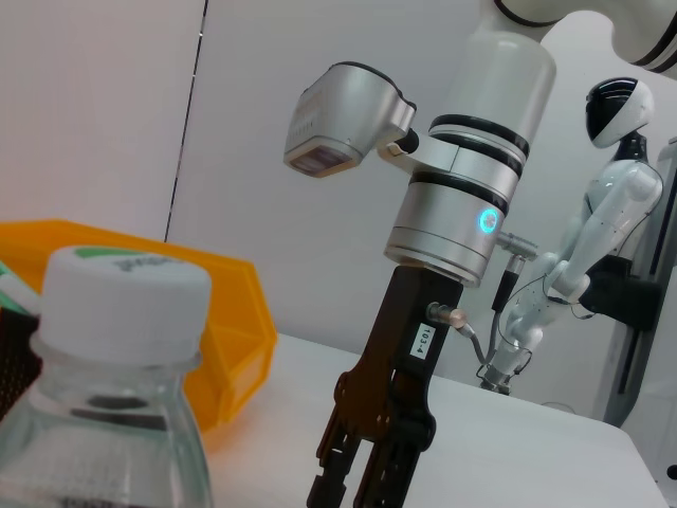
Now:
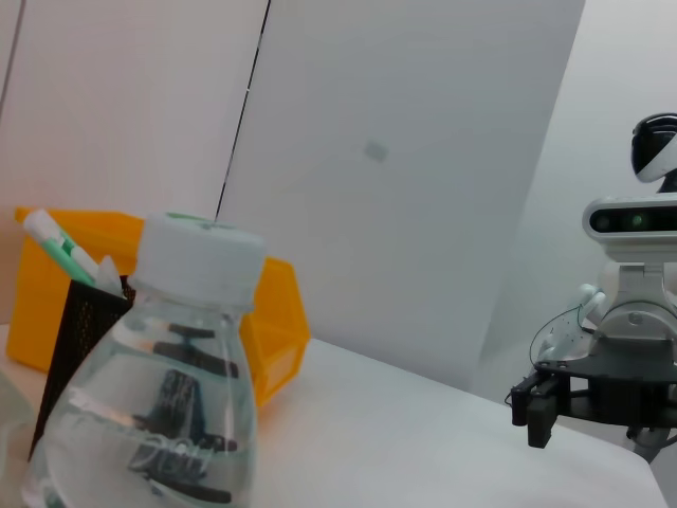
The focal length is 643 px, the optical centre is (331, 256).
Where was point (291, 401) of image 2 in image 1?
[262, 408]
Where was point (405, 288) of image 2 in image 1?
[373, 275]
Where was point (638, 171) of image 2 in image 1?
[593, 138]
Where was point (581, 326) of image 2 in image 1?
[546, 295]
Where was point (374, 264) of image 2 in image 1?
[339, 252]
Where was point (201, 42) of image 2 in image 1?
[137, 30]
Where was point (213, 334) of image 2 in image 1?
[147, 403]
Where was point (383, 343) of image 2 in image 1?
[354, 333]
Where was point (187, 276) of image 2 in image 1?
[106, 336]
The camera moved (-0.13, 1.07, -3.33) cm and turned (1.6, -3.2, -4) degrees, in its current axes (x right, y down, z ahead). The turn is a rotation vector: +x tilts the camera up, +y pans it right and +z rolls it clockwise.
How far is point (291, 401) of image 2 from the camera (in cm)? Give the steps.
In image 1: (262, 408)
Lens distortion: small
With the camera's turn undone = (262, 408) rotated by (-1.6, 3.2, 4) degrees = (287, 422)
Parallax in y = 422 - 401 = 21 px
Pixels from centre = 422 - 256 = 166 px
Depth = (focal length * move down - pixels from centre * move ahead) / parallax = (643 * 1.07 - 166 * (-3.33)) / 21 = (688.01 - (-552.78)) / 21 = 1240.79 / 21 = 59.1 cm
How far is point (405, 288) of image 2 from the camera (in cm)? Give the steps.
In image 1: (373, 275)
Lens distortion: small
With the camera's turn undone = (373, 275) rotated by (-1.6, 3.2, 4) degrees = (407, 297)
Parallax in y = 297 - 288 = 9 px, too small to triangulate
Estimated depth ~ 85.5 cm
